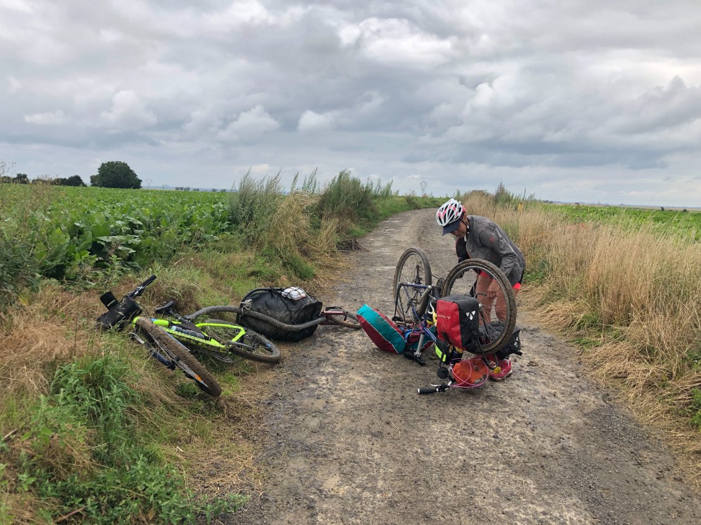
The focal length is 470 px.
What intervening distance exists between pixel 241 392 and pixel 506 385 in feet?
8.61

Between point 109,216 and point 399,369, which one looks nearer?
point 399,369

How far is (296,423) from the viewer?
3.93 meters

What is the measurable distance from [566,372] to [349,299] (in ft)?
12.0

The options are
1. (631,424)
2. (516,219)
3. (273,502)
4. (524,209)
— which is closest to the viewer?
(273,502)

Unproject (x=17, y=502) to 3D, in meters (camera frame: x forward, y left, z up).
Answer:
(2.26, 1.60, -1.16)

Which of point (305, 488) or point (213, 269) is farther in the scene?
point (213, 269)

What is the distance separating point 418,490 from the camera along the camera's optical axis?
3072 mm

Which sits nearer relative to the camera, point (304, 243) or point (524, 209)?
point (304, 243)

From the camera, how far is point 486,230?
16.7 feet

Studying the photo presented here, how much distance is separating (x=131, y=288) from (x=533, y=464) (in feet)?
15.1

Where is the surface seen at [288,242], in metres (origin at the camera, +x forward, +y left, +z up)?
(9.41, 1.25, 0.41)

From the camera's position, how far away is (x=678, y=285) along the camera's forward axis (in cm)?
534

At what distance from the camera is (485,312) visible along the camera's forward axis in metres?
4.83

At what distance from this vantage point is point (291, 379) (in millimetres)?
4816

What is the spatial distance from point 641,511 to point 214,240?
25.1 feet

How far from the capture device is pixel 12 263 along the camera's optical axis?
3787 mm

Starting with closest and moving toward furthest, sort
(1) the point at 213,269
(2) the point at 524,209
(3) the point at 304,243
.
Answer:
(1) the point at 213,269 < (3) the point at 304,243 < (2) the point at 524,209

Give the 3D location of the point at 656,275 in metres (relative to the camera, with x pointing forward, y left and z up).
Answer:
(5.62, -3.66, -0.16)

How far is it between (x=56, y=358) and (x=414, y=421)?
9.04 feet

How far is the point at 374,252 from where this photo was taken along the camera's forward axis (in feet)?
41.1

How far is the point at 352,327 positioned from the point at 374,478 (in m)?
3.18

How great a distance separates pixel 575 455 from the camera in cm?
357
